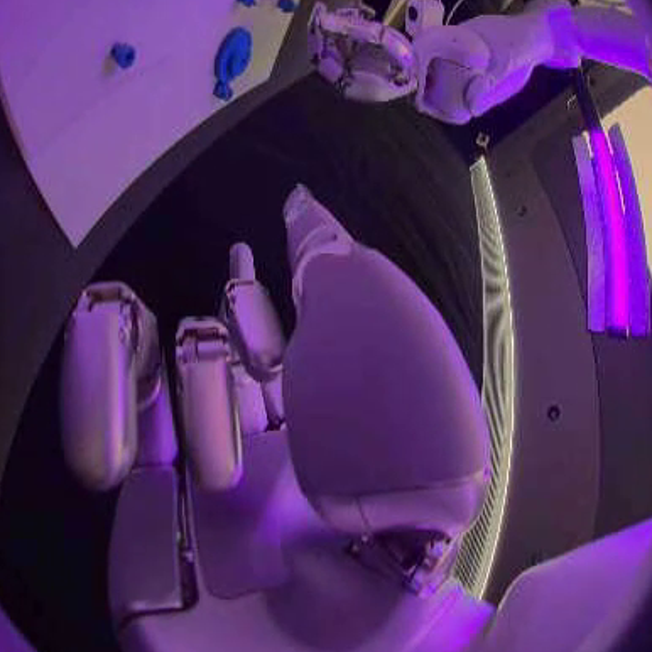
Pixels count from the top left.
* **the point at (x=470, y=213) / the point at (x=149, y=223) distance (cm):** 223
* **lens-to-point at (x=483, y=266) distance (cm):** 160
* **closer one (the point at (x=149, y=223), the point at (x=460, y=198)):** point at (x=149, y=223)
* **viewer distance to the point at (x=487, y=301) (cm):** 146
* **nearest pick (the point at (x=460, y=316), the point at (x=130, y=120)):** point at (x=130, y=120)
